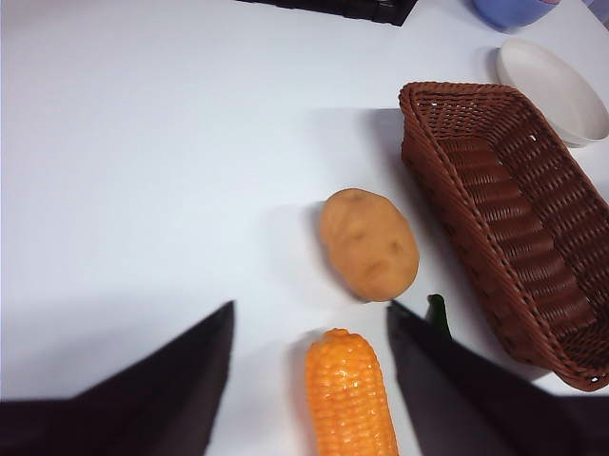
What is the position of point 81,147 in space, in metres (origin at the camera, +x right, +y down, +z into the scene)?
(-0.168, -0.059, 0.316)

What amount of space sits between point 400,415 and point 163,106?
1.003 ft

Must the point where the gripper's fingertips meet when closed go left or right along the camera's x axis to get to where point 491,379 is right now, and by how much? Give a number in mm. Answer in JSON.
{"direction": "right", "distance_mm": 35}

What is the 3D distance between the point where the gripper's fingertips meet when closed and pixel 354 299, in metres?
0.21

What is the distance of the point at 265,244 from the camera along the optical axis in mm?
334

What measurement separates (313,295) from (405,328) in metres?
0.22

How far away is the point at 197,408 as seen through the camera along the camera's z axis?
0.327ft

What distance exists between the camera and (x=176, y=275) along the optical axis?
0.29 meters

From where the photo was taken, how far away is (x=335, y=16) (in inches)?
21.35

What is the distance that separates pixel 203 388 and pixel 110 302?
19.5 cm

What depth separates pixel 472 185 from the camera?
44.1 cm

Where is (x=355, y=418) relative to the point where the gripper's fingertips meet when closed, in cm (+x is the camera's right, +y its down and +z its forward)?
(2.4, 7.9, 11.0)

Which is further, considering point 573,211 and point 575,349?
point 573,211

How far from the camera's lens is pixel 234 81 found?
41.3 centimetres

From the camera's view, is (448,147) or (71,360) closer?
(71,360)

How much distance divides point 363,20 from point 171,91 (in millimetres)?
307

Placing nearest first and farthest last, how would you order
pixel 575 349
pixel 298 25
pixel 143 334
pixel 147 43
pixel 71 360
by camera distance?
1. pixel 71 360
2. pixel 143 334
3. pixel 575 349
4. pixel 147 43
5. pixel 298 25

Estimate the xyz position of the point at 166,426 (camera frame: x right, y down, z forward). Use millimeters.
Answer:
(-28, 38, 84)

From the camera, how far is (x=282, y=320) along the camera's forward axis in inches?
12.11

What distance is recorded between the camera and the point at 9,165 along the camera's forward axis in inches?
11.37

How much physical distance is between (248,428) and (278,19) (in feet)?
1.40

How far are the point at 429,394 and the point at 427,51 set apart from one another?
57.7 cm

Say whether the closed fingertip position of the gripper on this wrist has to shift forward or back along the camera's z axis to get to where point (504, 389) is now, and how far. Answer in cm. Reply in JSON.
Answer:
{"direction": "back", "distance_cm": 5.2}

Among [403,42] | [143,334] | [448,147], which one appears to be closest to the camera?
[143,334]

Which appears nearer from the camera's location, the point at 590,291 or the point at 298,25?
the point at 590,291

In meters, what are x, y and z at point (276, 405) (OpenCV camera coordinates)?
(-0.023, 0.113, 0.277)

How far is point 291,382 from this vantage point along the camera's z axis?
288 millimetres
